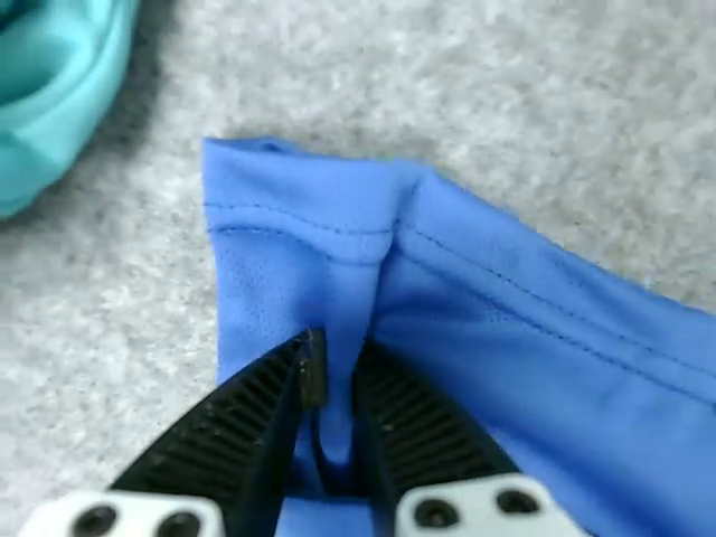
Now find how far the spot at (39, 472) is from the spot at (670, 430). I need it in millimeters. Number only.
171

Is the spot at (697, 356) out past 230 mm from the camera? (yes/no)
No

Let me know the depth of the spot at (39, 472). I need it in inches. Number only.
5.7

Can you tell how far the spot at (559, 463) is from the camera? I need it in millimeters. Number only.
131

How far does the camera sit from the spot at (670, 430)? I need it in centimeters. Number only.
13.0

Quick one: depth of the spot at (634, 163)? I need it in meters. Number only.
0.117

